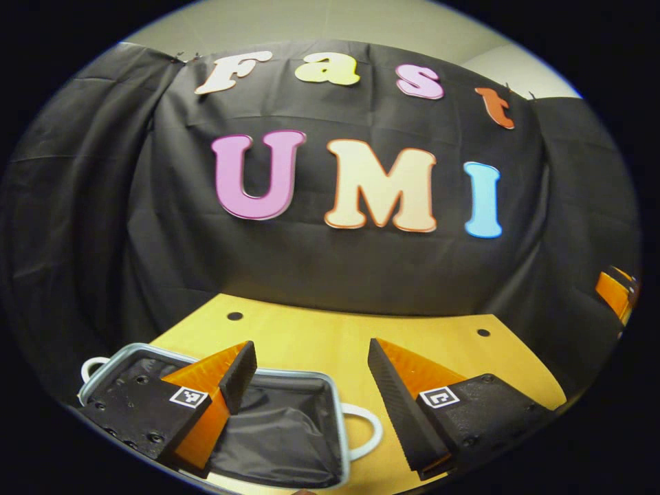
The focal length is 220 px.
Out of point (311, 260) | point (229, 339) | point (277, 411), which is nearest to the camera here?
point (277, 411)

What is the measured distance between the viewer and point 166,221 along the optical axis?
62.5 centimetres

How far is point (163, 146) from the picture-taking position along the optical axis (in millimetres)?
550

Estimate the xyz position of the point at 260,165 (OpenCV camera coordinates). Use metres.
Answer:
(-0.197, -0.273, 0.576)

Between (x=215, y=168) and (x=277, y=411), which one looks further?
(x=215, y=168)

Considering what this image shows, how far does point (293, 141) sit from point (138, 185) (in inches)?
25.26

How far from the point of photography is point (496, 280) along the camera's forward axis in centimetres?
64.1

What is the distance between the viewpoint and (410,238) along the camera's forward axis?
2.050ft

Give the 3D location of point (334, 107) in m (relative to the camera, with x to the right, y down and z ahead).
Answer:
(0.022, -0.473, 0.531)

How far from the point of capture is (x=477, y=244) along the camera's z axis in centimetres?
62.0

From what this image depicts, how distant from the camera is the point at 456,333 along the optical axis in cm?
57.1

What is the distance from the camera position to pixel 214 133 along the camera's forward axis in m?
0.552

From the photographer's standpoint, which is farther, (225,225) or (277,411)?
(225,225)

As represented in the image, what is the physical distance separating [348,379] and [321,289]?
334 millimetres

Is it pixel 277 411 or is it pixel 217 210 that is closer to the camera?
pixel 277 411

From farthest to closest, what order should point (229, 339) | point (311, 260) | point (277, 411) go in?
1. point (311, 260)
2. point (229, 339)
3. point (277, 411)

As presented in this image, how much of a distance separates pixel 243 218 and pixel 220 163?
216mm

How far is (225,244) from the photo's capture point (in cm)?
64.4

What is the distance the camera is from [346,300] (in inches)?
26.82

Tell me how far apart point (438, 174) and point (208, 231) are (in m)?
0.751

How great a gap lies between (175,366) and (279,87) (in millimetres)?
907

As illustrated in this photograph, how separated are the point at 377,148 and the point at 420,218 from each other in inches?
10.36

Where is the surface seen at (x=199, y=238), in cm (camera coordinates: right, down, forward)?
(-43.7, -3.8, 64.3)
